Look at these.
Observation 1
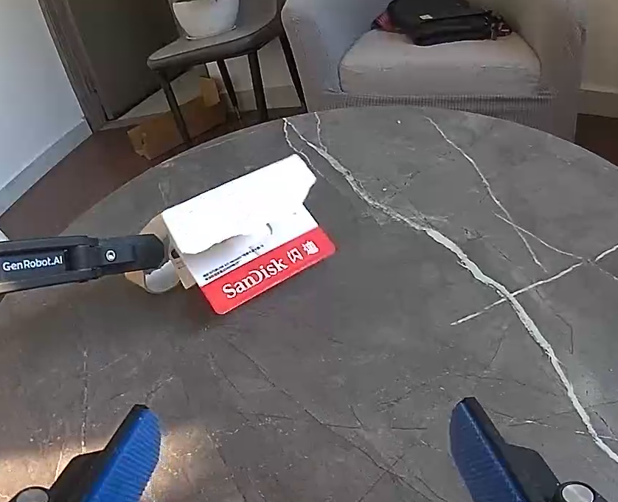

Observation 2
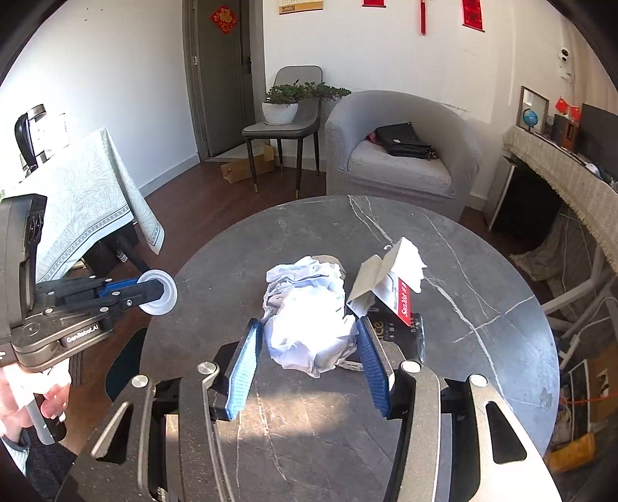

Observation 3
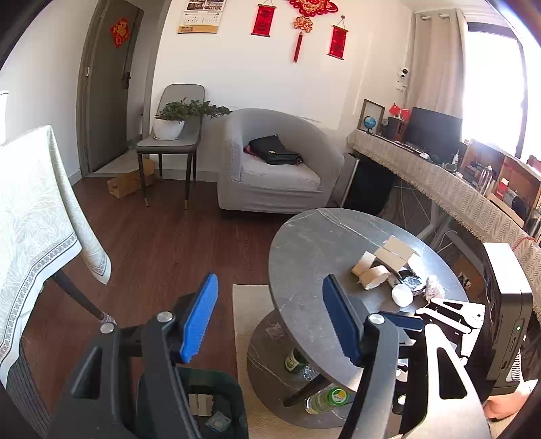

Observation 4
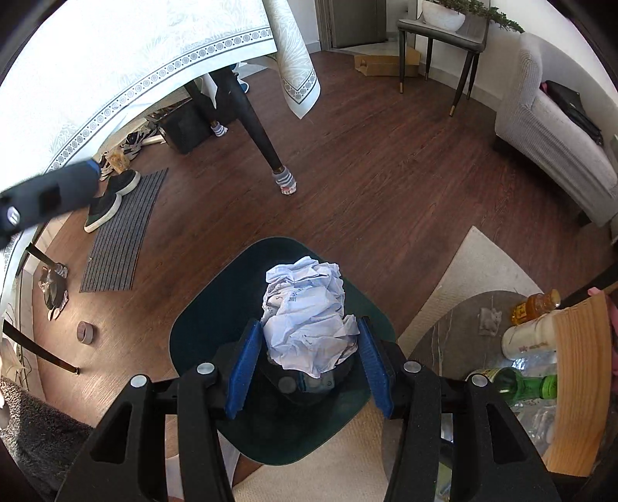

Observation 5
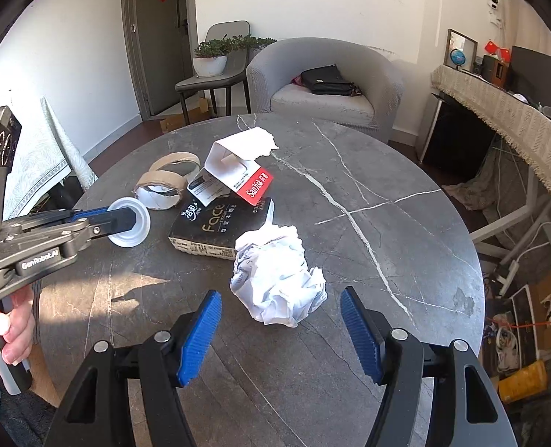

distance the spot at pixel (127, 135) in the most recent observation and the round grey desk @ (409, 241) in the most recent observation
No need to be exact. 233 cm
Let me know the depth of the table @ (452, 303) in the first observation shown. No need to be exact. 21 cm
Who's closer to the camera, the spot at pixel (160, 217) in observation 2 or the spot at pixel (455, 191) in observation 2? the spot at pixel (455, 191) in observation 2
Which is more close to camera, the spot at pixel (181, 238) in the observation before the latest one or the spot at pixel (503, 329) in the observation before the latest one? the spot at pixel (503, 329) in the observation before the latest one
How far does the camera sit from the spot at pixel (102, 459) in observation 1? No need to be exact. 8 cm
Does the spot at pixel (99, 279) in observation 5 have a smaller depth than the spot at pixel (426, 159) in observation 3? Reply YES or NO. YES
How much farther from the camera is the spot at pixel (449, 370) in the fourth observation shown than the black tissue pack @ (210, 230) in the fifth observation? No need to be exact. 16 cm
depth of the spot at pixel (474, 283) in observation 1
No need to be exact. 21 cm
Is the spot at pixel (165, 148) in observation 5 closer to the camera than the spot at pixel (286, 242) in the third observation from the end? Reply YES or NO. YES
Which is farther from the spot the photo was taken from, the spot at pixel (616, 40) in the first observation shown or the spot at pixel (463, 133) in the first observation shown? the spot at pixel (616, 40) in the first observation shown
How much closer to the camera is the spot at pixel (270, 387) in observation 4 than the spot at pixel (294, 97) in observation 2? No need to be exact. 63 cm
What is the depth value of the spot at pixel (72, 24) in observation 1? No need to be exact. 193 cm
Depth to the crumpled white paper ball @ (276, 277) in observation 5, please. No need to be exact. 12 cm
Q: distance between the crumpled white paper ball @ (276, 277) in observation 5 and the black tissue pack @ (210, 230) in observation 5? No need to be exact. 6 cm
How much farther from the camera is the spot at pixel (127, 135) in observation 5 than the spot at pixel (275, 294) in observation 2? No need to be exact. 158 cm
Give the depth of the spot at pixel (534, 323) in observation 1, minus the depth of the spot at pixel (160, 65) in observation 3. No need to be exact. -89 cm
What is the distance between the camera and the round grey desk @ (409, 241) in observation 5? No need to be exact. 17 cm
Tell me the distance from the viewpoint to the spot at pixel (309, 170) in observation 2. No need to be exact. 173 cm
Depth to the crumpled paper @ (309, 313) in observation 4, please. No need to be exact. 11 cm
